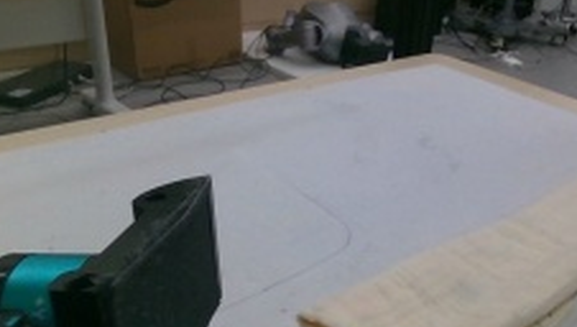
From the look of it, the spot at <225, 57> is two hundred sixty-six centimetres from the camera.
Of the spot at <575, 60> and the spot at <37, 164>, the one nearer the lens is the spot at <37, 164>.
The spot at <509, 47> has a depth from the camera of three hundred twenty-two centimetres.
Measured in 3D, the distance from the spot at <575, 60> to the spot at <225, 57> is two hundred two centimetres.
